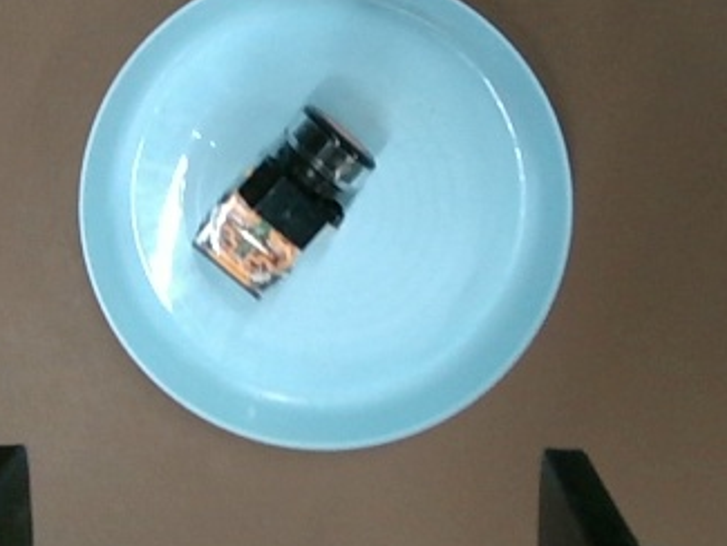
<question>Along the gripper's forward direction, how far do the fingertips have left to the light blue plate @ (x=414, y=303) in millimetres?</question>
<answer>182mm.</answer>
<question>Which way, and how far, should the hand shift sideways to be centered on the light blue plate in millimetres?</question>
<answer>40mm to the right.</answer>
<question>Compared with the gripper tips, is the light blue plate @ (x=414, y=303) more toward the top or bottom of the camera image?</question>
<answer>Top.</answer>
